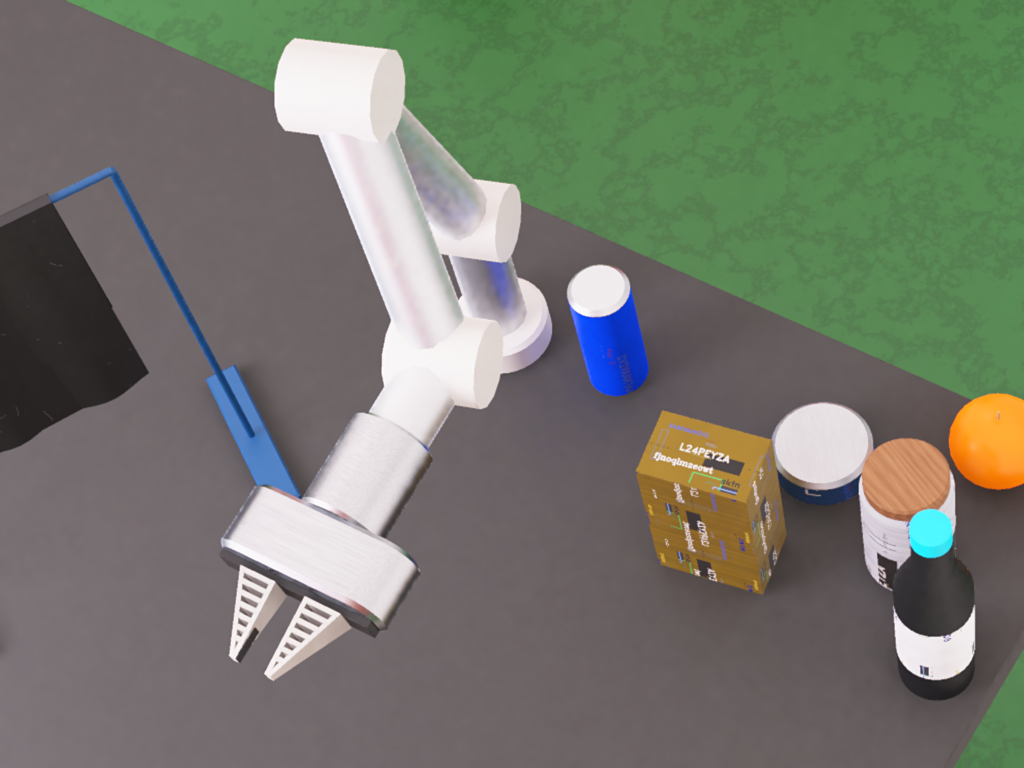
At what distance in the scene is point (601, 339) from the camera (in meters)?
1.901

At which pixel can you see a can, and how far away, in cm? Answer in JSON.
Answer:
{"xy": [821, 452], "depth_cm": 187.6}

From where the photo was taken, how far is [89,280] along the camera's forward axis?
176.0 centimetres

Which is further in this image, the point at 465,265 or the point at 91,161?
the point at 91,161

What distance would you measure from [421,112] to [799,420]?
1.212m

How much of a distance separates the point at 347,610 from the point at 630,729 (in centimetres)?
33.3

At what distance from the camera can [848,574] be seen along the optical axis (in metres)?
1.852

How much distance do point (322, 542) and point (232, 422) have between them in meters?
0.454

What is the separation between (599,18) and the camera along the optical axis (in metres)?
3.019

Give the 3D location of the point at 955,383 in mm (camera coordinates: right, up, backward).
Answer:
(516, 1, -2626)

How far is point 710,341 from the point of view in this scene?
1996 mm

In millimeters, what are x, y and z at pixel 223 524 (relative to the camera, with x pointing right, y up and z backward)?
(-253, -123, -1983)

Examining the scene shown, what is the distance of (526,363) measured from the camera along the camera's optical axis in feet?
6.585

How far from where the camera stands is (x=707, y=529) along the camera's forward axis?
179.2 cm

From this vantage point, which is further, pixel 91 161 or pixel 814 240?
pixel 814 240

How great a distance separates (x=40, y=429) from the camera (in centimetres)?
186.2

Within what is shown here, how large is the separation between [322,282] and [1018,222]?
3.317ft

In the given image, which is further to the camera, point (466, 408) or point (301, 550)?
point (466, 408)

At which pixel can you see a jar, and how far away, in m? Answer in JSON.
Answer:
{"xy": [898, 497], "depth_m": 1.727}
